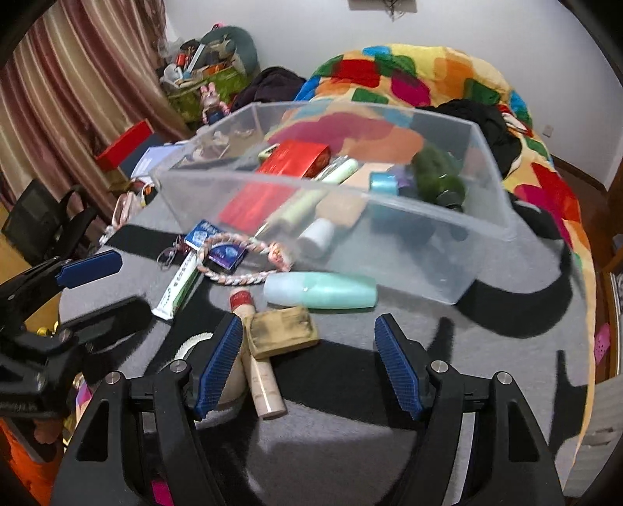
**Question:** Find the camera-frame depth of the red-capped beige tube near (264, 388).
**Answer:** 109 mm

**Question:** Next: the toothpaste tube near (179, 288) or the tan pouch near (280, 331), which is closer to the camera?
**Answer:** the tan pouch

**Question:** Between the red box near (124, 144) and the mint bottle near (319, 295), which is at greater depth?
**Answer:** the red box

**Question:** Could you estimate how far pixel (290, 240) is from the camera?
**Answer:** 159 mm

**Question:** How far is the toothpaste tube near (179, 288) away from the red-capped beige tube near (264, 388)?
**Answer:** 103 mm

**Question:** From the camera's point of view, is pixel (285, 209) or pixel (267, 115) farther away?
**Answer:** pixel (267, 115)

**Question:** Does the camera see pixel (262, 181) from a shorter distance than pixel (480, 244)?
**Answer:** no

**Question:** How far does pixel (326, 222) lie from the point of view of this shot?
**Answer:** 130 mm

